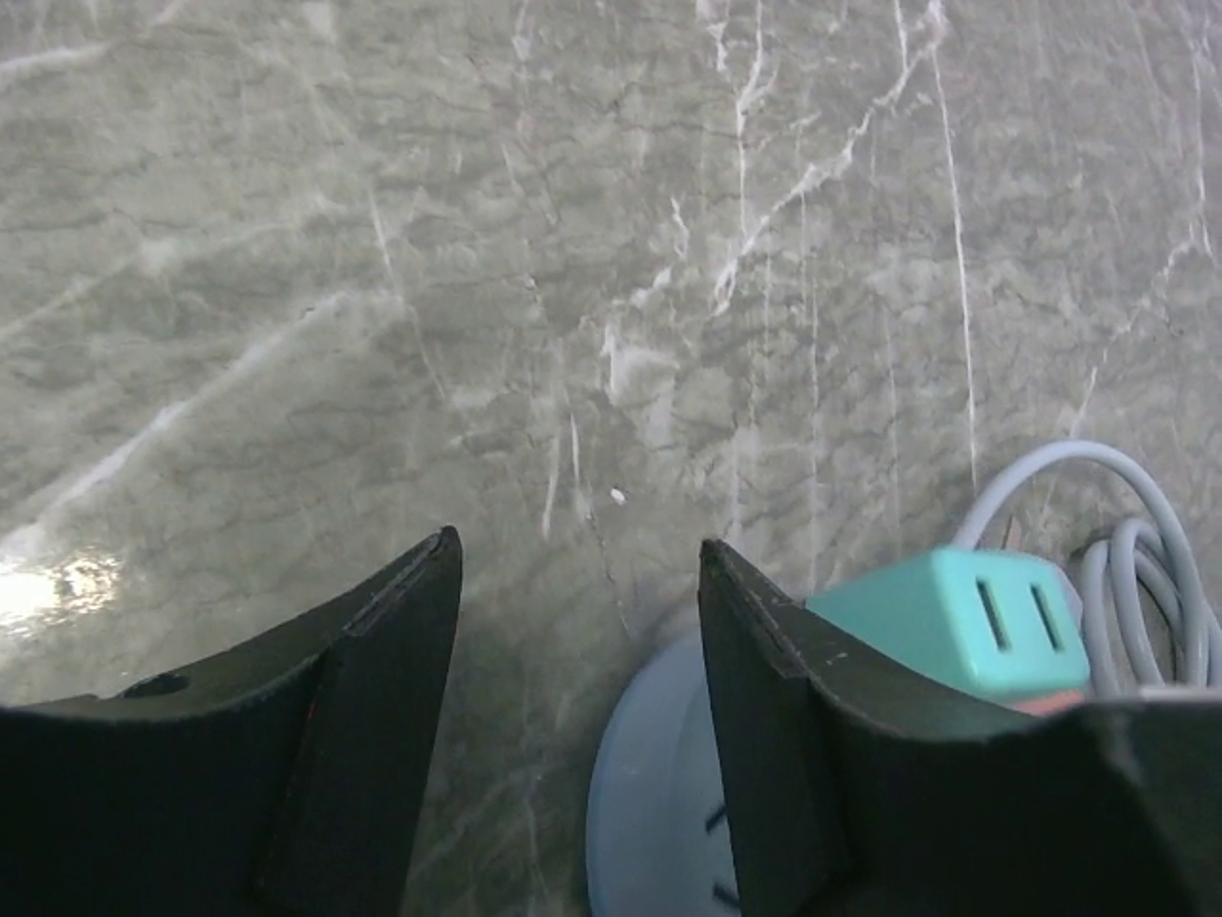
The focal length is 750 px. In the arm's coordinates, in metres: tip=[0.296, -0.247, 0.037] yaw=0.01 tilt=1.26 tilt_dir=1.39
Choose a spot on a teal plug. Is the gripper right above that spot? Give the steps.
Teal plug: pixel (974, 619)
Spot straight below the gripper: (527, 572)
Gap right in the image ≈ 0.050 m
Gap up in the image ≈ -0.014 m
Image right, in the arm's axes = (cos(yaw), sin(yaw)) = (cos(0.01), sin(0.01)) = (1.000, 0.010)
Image up, in the arm's axes = (-sin(yaw), cos(yaw)) = (-0.010, 1.000)
Move = gap right × image right + gap up × image up = 0.050 × (1.000, 0.010) + (-0.014) × (-0.010, 1.000) = (0.050, -0.013) m
Target = tip + move = (0.296, -0.247) + (0.050, -0.013) = (0.346, -0.260) m
Distance to move = √(0.050² + (-0.013)²) = 0.052 m
Lined up (within 0.02 m)? 0.052 ≥ 0.02, so no
